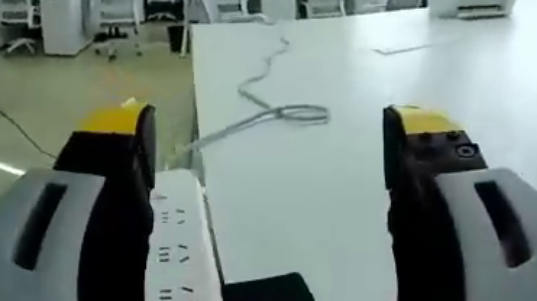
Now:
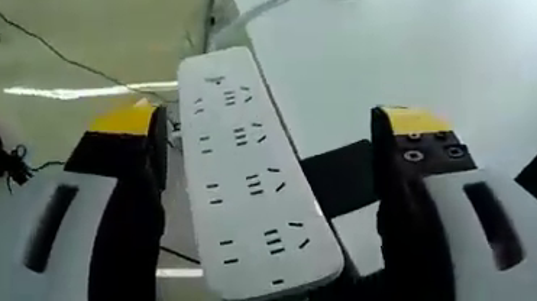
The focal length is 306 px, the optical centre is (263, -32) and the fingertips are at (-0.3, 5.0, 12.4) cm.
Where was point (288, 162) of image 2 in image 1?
[204, 285]
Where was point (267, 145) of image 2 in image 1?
[186, 265]
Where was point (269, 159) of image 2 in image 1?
[186, 279]
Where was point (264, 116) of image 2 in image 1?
[191, 241]
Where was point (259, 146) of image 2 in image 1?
[179, 265]
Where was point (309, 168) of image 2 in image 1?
[230, 295]
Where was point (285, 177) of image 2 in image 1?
[198, 297]
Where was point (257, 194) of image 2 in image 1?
out of view
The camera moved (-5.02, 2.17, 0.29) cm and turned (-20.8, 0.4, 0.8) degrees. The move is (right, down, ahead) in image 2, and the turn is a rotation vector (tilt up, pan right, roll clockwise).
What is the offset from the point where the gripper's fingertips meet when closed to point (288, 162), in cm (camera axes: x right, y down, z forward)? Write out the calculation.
In image 1: (204, 285)
Lens distortion: too large to triangulate
Depth by eye ≈ 16.3 cm
Right of the camera ≈ 1.6 cm
Down from the camera ≈ 12.2 cm
Offset = (right, down, depth) − fingertips = (1.6, 12.2, 16.3) − (-0.3, 5.0, 12.4) = (1.9, 7.2, 3.9) cm
If I closed now, would that point be between the fingertips? no
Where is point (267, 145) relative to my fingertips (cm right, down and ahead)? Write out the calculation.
In image 1: (186, 265)
Lens distortion: too large to triangulate
Depth by eye ≈ 17.8 cm
Right of the camera ≈ 0.2 cm
Down from the camera ≈ 11.7 cm
Offset = (right, down, depth) − fingertips = (0.2, 11.7, 17.8) − (-0.3, 5.0, 12.4) = (0.5, 6.7, 5.4) cm
If I closed now, would that point be between the fingertips? no
